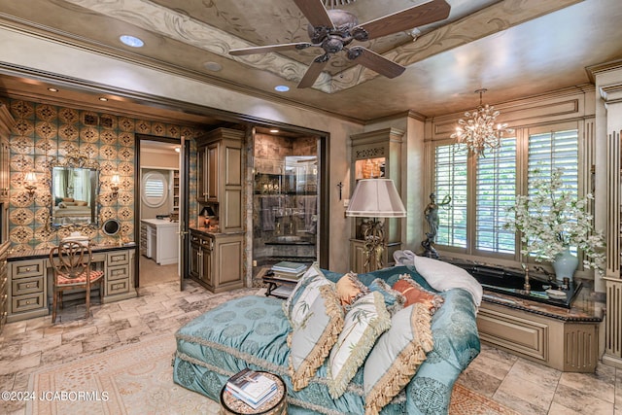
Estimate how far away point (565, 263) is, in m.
3.125
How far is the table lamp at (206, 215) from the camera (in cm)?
522.3
